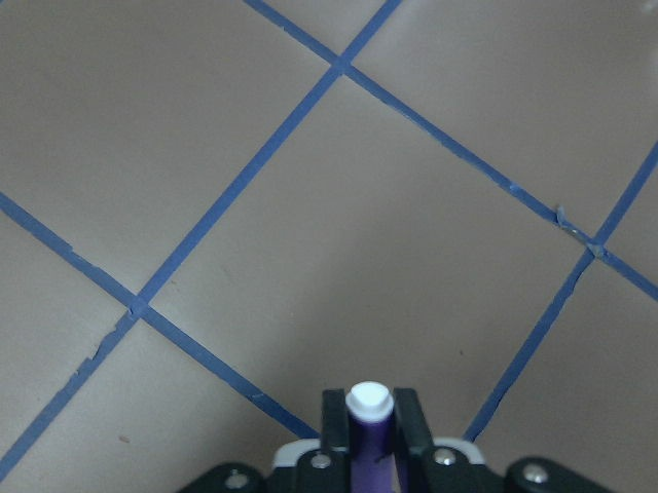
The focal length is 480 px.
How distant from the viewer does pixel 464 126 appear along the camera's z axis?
1.238 feet

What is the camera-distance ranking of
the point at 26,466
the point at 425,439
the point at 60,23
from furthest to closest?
the point at 60,23 → the point at 26,466 → the point at 425,439

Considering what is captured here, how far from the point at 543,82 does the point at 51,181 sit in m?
0.39

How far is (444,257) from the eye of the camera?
0.36 m

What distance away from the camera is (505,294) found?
0.36 meters

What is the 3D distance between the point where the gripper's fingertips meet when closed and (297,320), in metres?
0.18

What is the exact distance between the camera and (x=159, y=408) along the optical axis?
0.32 metres

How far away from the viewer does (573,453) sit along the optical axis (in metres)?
0.34

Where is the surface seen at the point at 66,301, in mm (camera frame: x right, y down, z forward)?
(-185, 37, 332)

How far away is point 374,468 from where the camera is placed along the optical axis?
110mm

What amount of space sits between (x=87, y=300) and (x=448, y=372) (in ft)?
0.85

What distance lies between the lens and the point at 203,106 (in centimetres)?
36.3

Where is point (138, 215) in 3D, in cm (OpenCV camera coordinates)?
(-14.0, -2.4, 34.6)

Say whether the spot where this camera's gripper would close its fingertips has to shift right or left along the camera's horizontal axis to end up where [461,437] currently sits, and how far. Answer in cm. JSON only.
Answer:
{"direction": "right", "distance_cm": 7.9}

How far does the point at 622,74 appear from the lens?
1.300 ft

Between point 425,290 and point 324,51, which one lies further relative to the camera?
point 324,51

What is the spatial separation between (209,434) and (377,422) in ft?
0.74

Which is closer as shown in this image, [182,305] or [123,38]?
[182,305]

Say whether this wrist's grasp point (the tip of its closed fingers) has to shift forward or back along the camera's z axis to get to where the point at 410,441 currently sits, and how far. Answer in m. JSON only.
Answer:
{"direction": "back", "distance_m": 0.036}

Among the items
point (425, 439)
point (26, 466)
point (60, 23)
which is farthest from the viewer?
point (60, 23)

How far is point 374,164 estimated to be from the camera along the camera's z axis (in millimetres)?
366

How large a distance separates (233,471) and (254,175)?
0.896 feet

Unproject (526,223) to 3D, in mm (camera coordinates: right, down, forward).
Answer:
(150, -19, 368)

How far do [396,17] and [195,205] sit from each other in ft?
0.73

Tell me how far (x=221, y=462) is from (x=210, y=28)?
32.5cm

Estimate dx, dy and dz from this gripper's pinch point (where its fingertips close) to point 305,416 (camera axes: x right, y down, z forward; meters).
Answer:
(-0.030, 0.059, 0.171)

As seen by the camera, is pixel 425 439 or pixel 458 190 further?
pixel 458 190
